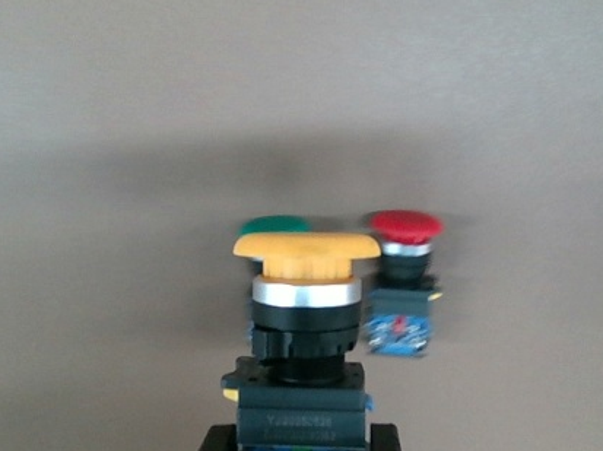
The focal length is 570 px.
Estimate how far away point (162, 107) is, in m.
0.319
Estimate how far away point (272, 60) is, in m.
0.309
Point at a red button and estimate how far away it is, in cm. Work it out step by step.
Location: (402, 226)
Edge pixels: (373, 227), (441, 227)
Span in pixels = 441 - 373 = 68 px
True span ≈ 3.7 cm
Depth = focal length * true span / span in pixels = 570 * 3.7 / 68 = 31.0 cm
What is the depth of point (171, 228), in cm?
33.6
